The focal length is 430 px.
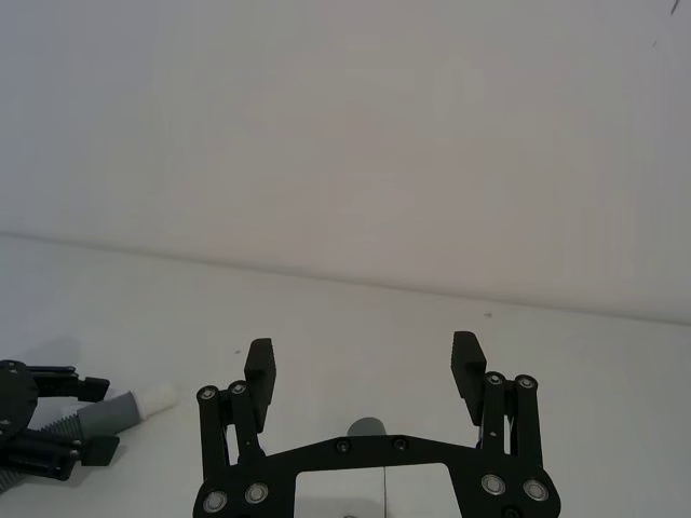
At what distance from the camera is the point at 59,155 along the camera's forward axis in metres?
0.549

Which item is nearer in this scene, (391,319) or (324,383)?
(324,383)

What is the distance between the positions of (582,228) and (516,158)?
4.47 inches

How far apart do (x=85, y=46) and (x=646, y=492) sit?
65.9 cm

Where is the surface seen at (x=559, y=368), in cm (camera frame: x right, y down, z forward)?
(18.7, 9.7, 37.2)

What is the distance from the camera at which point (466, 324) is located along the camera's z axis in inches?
17.05

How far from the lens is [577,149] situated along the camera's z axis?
0.435 m

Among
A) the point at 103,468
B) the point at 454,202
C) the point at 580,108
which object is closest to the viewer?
the point at 103,468

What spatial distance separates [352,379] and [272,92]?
1.041 ft

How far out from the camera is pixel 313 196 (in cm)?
51.7

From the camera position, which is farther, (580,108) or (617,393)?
(580,108)

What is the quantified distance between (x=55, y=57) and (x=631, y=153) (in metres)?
0.643

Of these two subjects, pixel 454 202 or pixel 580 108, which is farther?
pixel 454 202

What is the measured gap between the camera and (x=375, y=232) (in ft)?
1.713

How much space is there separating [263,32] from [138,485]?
419 millimetres

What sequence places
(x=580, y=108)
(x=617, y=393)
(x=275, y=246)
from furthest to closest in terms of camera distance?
1. (x=275, y=246)
2. (x=580, y=108)
3. (x=617, y=393)

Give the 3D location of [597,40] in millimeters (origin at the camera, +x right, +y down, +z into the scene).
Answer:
(232, -203, 389)

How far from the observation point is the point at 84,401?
0.336 meters

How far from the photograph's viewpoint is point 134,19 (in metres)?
0.454

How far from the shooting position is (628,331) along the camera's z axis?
16.66 inches

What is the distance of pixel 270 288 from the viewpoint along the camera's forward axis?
0.500 metres

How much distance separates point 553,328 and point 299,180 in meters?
0.324

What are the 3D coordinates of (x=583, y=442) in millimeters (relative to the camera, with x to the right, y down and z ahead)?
(169, 132, 301)
